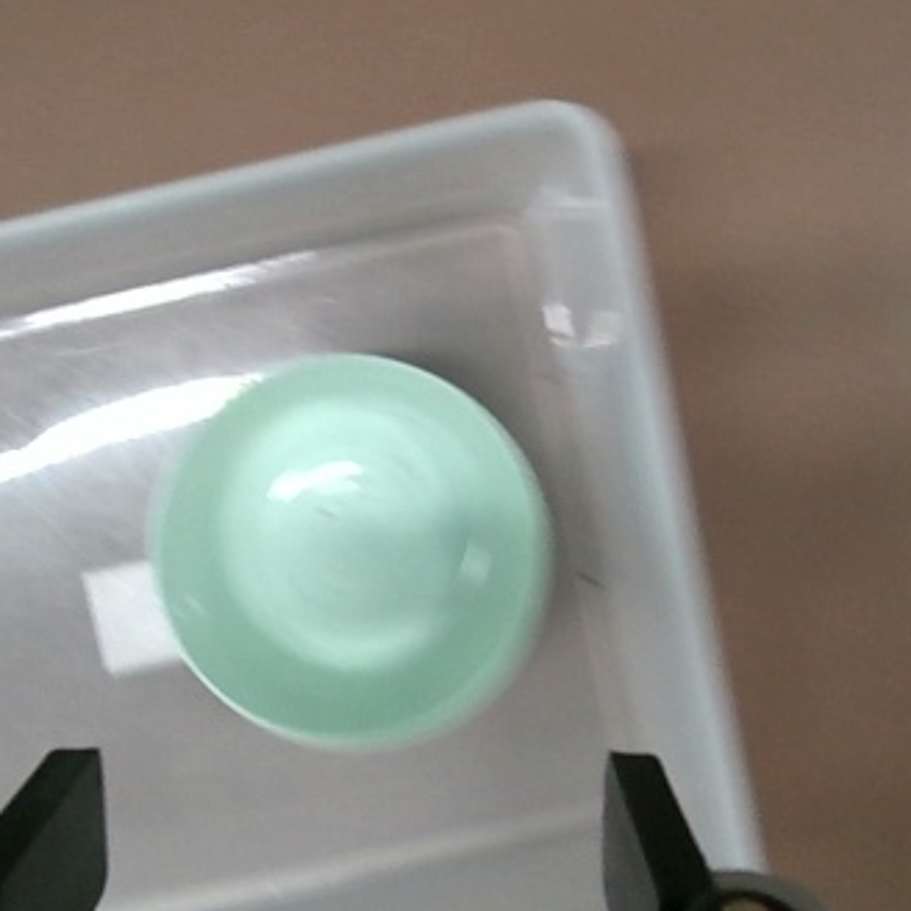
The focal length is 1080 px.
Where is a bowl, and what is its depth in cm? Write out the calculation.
Pixel: (348, 551)
Opposite edges: (210, 687), (498, 422)
Span in pixels = √((498 - 210)² + (687 - 422)²) = 391 px
True span ≈ 12.3 cm
Depth = focal length · true span / span in pixels = 1080 · 12.3 / 391 = 34.0 cm
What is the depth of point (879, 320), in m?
0.367
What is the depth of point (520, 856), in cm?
37.6
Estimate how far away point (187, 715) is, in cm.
37.3
